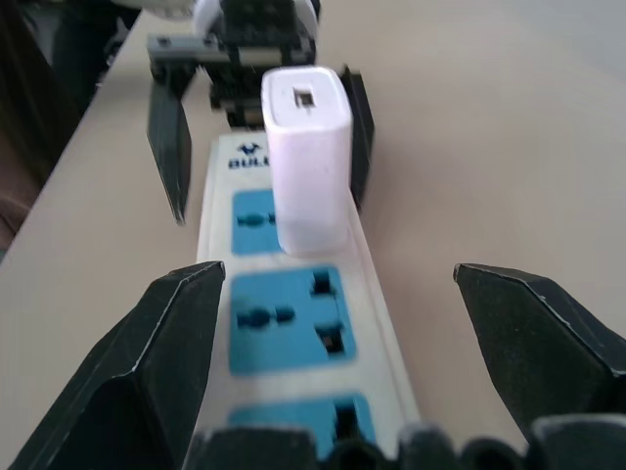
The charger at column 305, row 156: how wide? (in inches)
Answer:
0.9in
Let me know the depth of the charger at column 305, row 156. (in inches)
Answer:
The depth is 4.2in.
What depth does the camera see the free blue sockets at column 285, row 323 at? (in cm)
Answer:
11.4cm from the camera.
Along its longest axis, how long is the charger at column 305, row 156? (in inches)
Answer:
2.4in.
